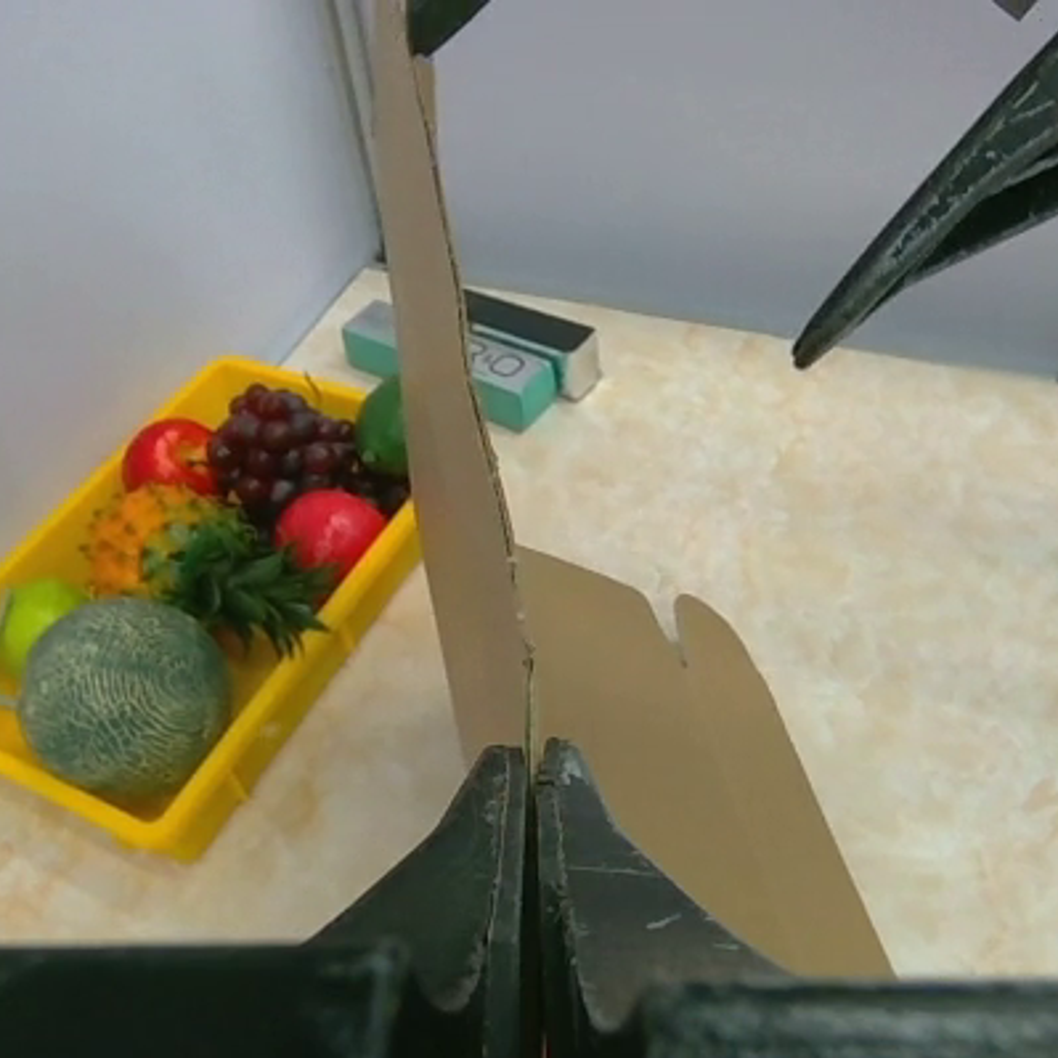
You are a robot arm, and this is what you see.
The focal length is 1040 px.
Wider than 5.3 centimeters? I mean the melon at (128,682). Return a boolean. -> true
